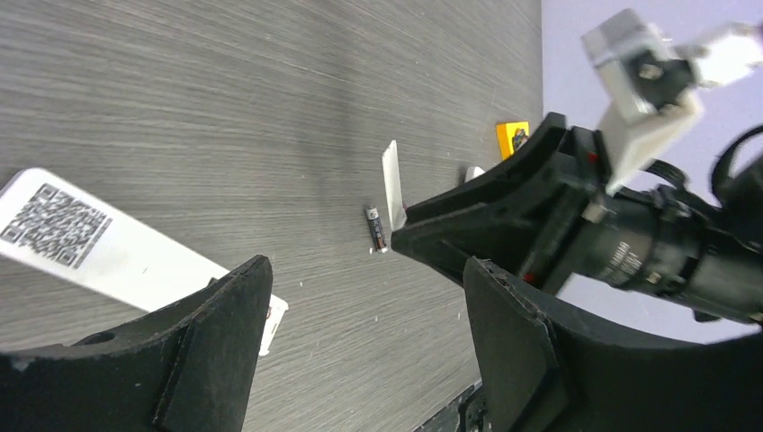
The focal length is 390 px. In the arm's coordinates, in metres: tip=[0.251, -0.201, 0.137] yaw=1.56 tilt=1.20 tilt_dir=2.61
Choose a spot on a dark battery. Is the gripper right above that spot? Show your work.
Dark battery: at (372, 213)
Going straight down, the gripper lands at: (206, 257)
Gap right in the picture ~ 0.143 m
Gap up in the picture ~ 0.035 m
Picture right, in the arm's axes = (cos(yaw), sin(yaw)) = (cos(1.56), sin(1.56)) = (0.011, 1.000)
Picture up, in the arm's axes = (-sin(yaw), cos(yaw)) = (-1.000, 0.011)
Move = gap right * picture right + gap up * picture up = 0.143 * (0.011, 1.000) + 0.035 * (-1.000, 0.011) = (-0.033, 0.143) m
Goal = tip + move = (0.251, -0.201) + (-0.033, 0.143) = (0.218, -0.058) m
Distance to move = sqrt((-0.033)**2 + 0.143**2) = 0.147 m
Lined up (within 0.02 m)? 0.147 >= 0.02, so no
